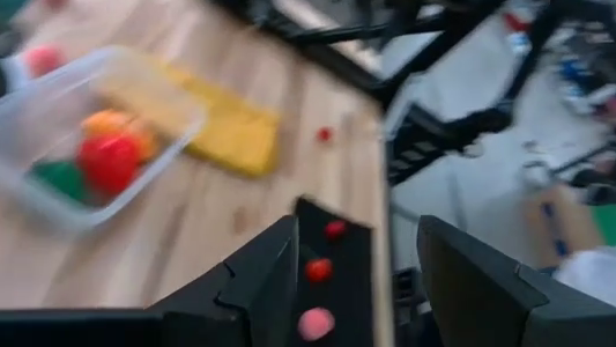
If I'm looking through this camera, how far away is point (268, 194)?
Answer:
approximately 524 millimetres
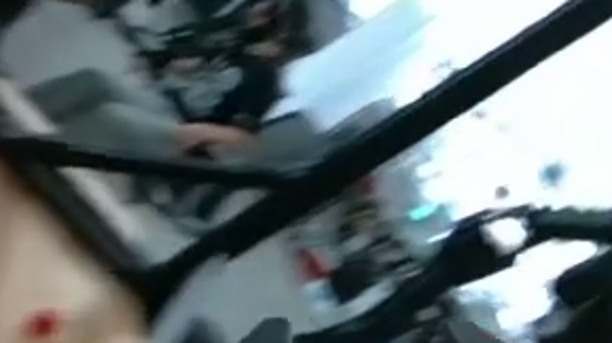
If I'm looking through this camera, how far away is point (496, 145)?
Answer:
approximately 4645 millimetres
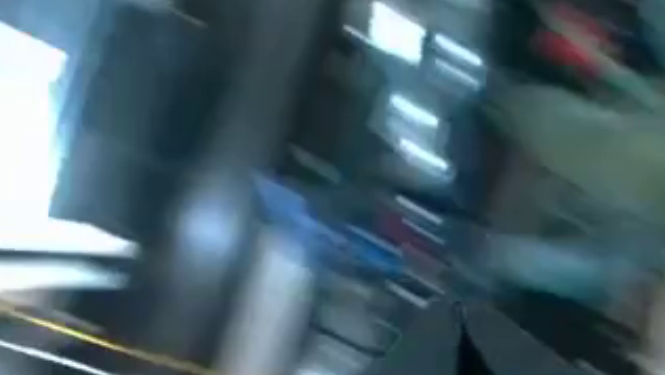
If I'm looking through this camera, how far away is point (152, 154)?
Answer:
approximately 3409 millimetres
